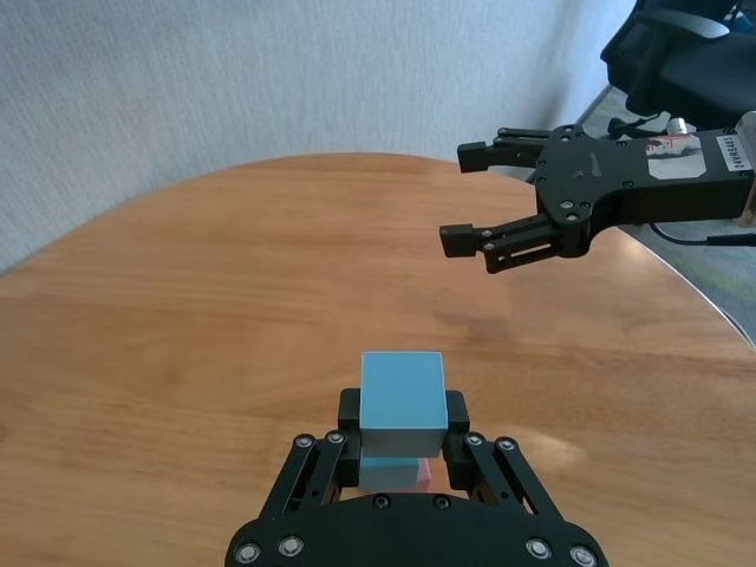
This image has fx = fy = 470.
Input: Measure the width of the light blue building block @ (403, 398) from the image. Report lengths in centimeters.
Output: Probably around 2.9 cm.
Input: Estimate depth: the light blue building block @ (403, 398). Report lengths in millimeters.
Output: Its depth is about 161 mm.
